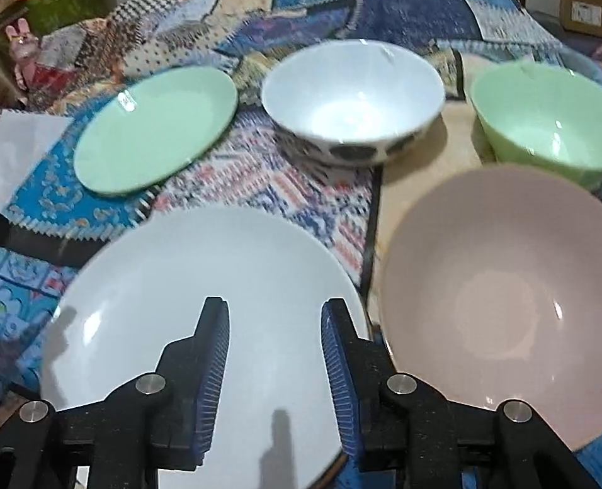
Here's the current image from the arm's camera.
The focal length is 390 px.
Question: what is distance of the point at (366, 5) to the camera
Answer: Approximately 21.6 in.

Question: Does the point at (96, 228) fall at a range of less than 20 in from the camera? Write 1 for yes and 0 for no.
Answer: 1

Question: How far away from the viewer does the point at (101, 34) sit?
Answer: That's 33.7 in.

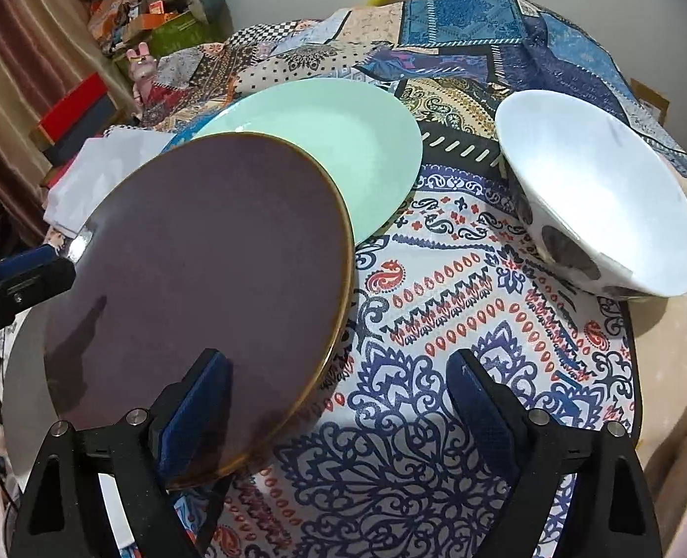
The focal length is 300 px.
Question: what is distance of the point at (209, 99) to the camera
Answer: Approximately 24.0 in.

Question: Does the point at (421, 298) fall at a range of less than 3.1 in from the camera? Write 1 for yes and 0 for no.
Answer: 0

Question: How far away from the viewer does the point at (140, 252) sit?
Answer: That's 5.5 in.

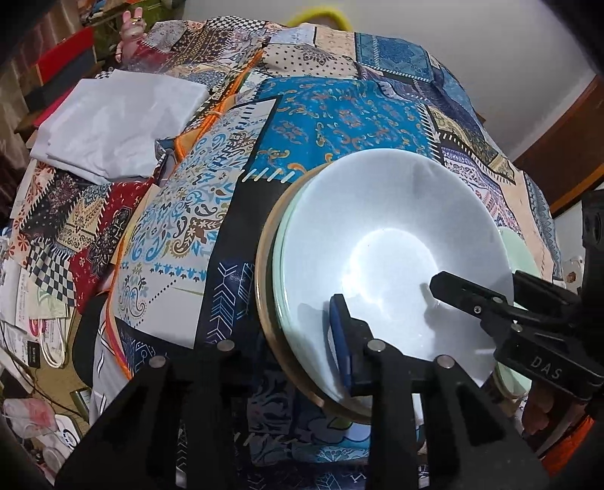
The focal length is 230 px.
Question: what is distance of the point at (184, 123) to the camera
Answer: Approximately 13.3 in.

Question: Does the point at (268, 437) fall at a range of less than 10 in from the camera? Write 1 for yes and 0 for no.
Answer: 1

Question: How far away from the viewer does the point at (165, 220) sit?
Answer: That's 6.2 in.

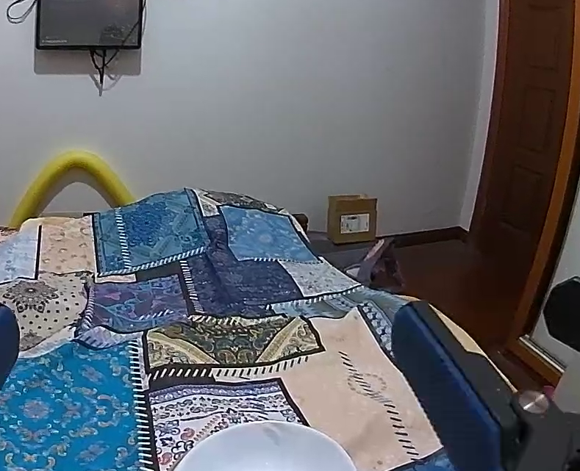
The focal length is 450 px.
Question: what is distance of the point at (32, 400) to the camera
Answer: Approximately 17.0 in.

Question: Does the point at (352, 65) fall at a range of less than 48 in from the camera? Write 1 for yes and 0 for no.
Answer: 0

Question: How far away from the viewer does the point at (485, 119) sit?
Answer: That's 89.2 in.

